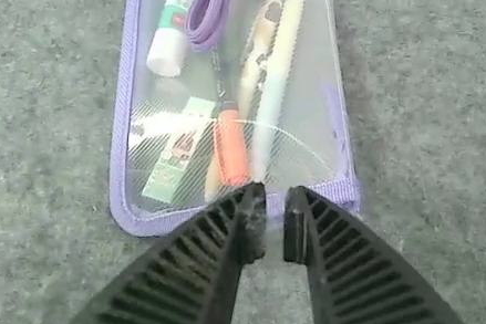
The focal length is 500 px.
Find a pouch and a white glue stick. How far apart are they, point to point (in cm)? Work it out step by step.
Pouch: pixel (318, 61), depth ≈ 29.9 cm
White glue stick: pixel (172, 16), depth ≈ 30.3 cm
Offset in the image plane ≈ 9.3 cm
Depth offset = 30.3 − 29.9 = 0.4 cm
Total distance = √(offset in the image plane² + depth offset²) = √(9.3² + 0.4²) = 9.3 cm
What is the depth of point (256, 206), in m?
0.119
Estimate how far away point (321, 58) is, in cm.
30.0
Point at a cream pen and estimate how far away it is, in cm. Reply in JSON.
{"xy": [277, 71], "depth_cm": 29.6}
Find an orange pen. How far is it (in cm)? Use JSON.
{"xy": [228, 156], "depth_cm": 24.5}
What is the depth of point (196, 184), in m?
0.261
